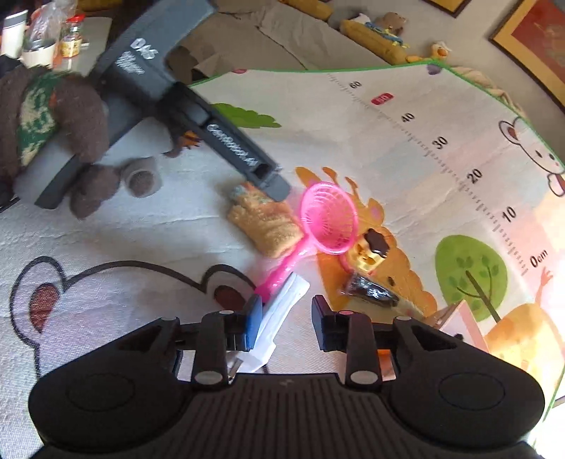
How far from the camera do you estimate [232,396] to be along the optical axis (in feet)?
0.165

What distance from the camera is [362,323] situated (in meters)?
0.089

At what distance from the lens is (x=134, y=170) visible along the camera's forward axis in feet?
0.527

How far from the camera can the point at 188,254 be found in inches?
8.52

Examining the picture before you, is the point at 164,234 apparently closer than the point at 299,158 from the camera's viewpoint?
Yes

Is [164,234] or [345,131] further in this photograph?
[345,131]

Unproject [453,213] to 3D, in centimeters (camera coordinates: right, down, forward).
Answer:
(30.4, -4.5, 40.8)

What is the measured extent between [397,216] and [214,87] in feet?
1.660

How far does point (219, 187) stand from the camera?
0.274m

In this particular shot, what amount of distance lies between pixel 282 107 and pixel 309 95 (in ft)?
0.313

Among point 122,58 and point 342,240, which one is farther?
point 342,240

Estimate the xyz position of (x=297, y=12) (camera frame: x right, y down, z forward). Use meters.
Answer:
(0.074, -1.504, 1.268)

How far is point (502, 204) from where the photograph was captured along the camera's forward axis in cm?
36.0

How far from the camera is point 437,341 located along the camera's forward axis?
0.072m

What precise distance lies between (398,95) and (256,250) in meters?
0.556

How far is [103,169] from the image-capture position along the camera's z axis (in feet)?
0.469

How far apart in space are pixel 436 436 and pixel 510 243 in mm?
484

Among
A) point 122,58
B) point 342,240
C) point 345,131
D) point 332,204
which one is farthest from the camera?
point 345,131

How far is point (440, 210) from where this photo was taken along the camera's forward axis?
1.381 feet

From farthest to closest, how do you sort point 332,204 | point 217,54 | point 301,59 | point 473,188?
1. point 301,59
2. point 217,54
3. point 473,188
4. point 332,204

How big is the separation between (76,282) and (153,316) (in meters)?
0.068

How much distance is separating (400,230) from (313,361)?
305 mm

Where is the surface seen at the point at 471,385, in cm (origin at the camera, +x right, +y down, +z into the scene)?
(4.5, 3.6, 4.5)
